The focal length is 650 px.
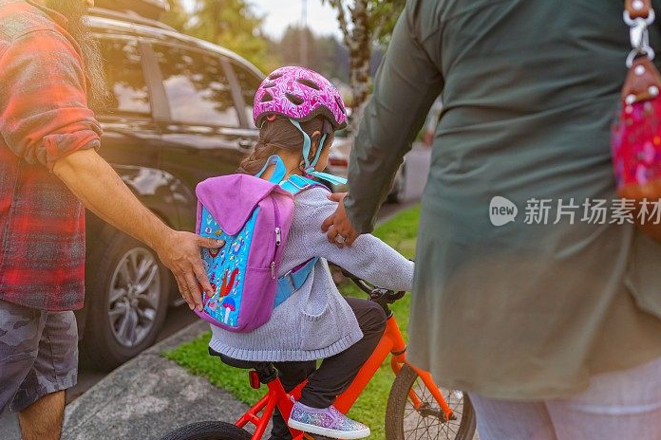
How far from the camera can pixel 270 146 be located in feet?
7.11

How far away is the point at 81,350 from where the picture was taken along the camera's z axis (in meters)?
3.89

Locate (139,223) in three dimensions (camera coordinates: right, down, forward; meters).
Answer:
(-0.59, 0.01, 2.00)

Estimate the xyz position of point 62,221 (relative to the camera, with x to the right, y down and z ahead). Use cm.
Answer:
(-85, 0, 204)

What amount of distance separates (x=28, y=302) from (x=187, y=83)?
317 centimetres

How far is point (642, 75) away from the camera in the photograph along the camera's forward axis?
1117 millimetres

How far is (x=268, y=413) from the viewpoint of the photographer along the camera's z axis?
2235 mm

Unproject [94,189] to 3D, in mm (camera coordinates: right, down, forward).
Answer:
(-696, -91, 1912)

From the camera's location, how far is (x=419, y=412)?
278 cm

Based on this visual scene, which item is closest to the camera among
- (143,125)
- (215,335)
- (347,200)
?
(347,200)

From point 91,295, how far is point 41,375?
5.03 ft

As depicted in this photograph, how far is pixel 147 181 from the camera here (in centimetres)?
409

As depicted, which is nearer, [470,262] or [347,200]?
[470,262]

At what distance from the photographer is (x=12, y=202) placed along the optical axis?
6.33 ft

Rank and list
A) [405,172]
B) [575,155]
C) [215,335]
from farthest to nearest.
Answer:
[405,172] > [215,335] > [575,155]

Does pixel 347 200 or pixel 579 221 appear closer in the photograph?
pixel 579 221

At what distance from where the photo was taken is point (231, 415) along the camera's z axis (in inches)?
134

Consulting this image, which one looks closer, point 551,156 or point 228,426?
point 551,156

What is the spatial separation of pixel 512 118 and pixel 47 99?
1.28 m

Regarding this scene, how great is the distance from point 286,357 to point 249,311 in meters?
0.23

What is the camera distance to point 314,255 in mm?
2029

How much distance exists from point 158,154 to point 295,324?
2536mm

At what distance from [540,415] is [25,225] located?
1.53 metres
